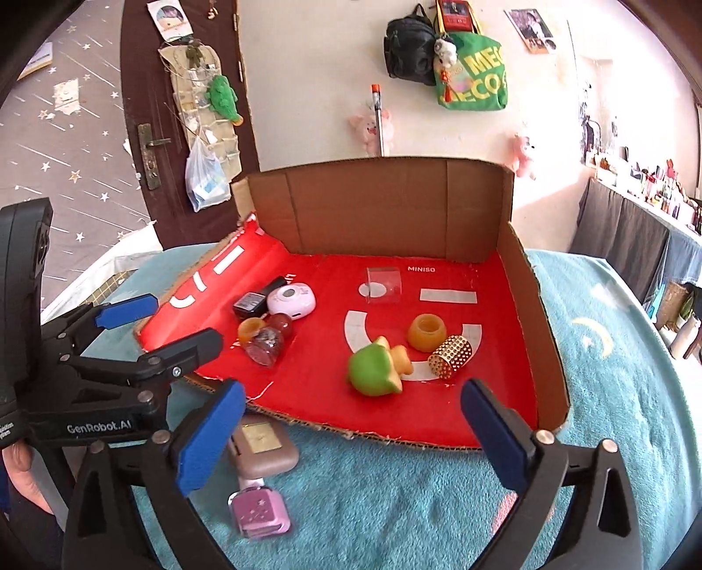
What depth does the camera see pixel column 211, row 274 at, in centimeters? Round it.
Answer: 31 centimeters
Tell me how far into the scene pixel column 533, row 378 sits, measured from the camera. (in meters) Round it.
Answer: 0.16 meters
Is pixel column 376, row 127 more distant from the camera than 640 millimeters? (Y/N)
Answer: Y
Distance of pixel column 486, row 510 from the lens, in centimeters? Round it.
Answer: 12 centimeters
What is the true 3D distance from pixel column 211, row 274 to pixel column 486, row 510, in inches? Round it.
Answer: 15 inches
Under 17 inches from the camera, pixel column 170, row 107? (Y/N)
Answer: N
